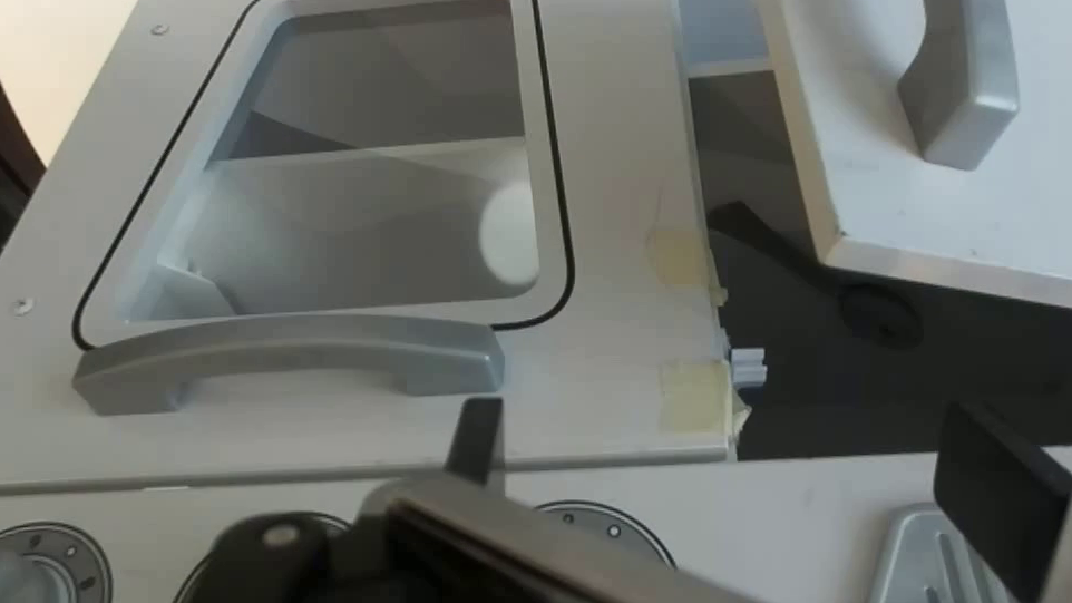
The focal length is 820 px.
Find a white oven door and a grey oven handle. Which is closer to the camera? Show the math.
White oven door: pixel (623, 155), depth: about 29.3 cm
Grey oven handle: pixel (289, 348), depth: about 22.6 cm
Depths: 22.6 < 29.3
Closer: grey oven handle
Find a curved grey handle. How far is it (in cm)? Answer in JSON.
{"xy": [968, 56], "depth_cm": 17.4}
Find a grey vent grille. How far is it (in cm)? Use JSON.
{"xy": [918, 567], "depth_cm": 19.8}
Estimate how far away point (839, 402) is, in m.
0.53
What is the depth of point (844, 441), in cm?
52.8
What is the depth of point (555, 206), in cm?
28.2
